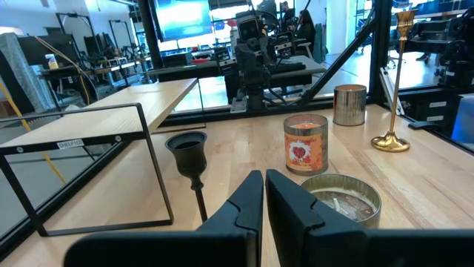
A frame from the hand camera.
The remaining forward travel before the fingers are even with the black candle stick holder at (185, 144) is 84 mm.
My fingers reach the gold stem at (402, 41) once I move 268 mm to the right, 70 mm up and 341 mm forward.
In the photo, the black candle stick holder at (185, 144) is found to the left of the gripper.
